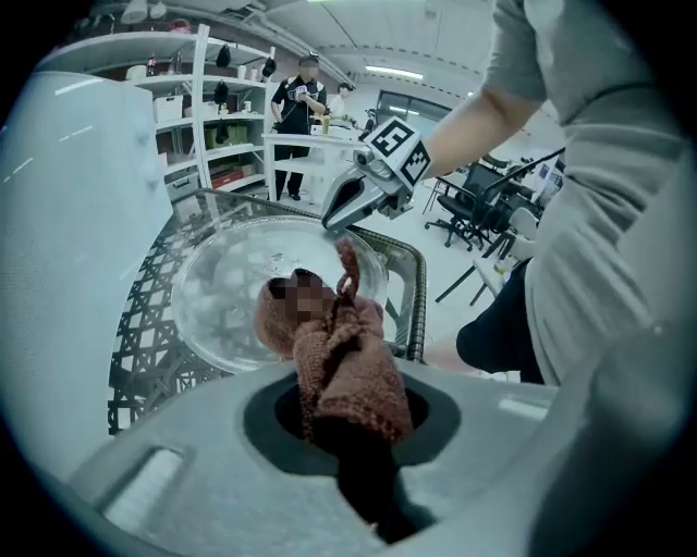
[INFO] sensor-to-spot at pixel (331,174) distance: 1000 mm
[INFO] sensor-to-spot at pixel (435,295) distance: 1150 mm
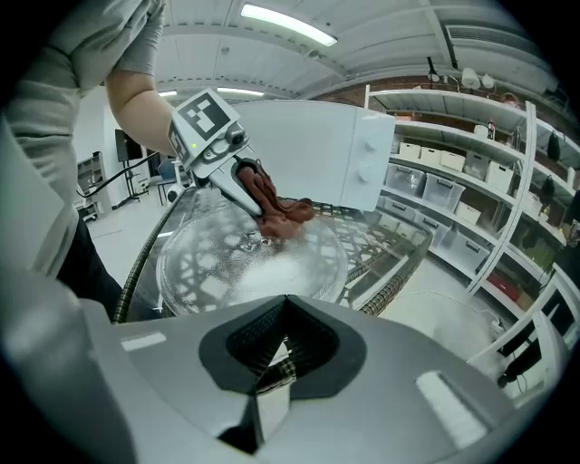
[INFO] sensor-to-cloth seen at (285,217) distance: 212 mm
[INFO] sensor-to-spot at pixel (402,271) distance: 158 mm
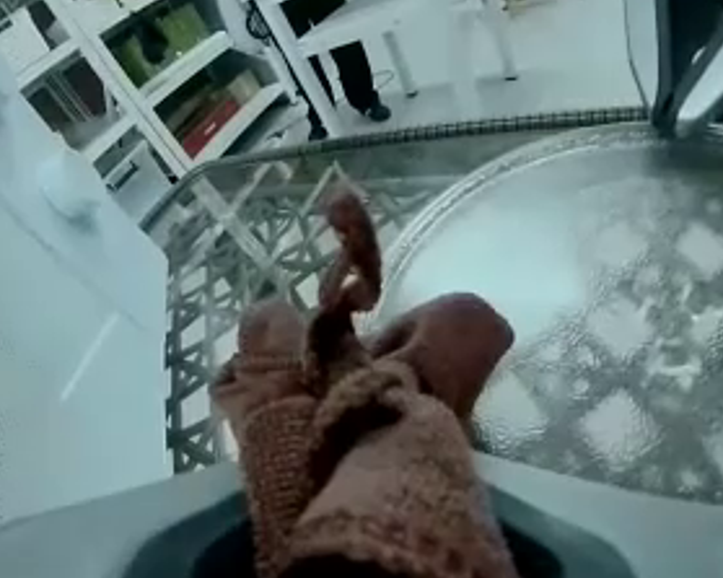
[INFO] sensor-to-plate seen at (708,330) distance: 117 mm
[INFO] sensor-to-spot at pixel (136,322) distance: 195 mm
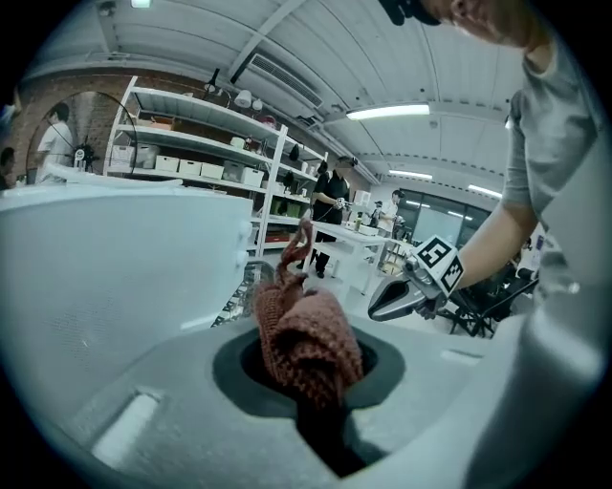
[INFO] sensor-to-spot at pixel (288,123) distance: 2331 mm
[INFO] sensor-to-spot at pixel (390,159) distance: 3349 mm
